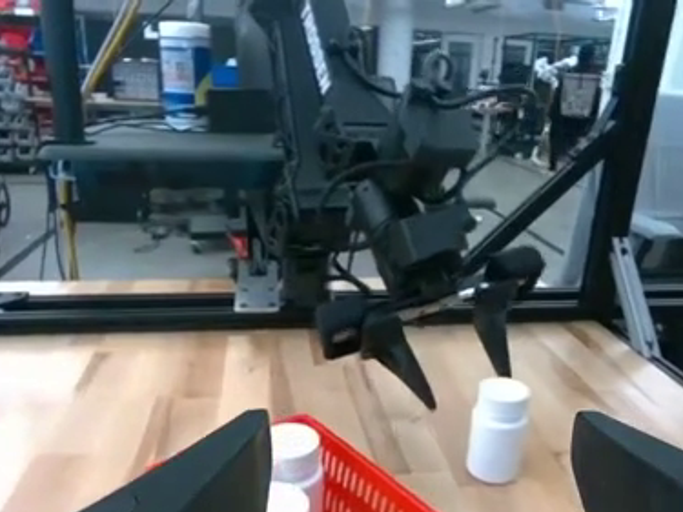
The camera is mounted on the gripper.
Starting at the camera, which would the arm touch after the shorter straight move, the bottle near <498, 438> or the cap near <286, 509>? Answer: the cap
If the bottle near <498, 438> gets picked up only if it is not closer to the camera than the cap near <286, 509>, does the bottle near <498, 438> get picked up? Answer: yes
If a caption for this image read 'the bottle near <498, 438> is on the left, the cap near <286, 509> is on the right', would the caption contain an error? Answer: yes
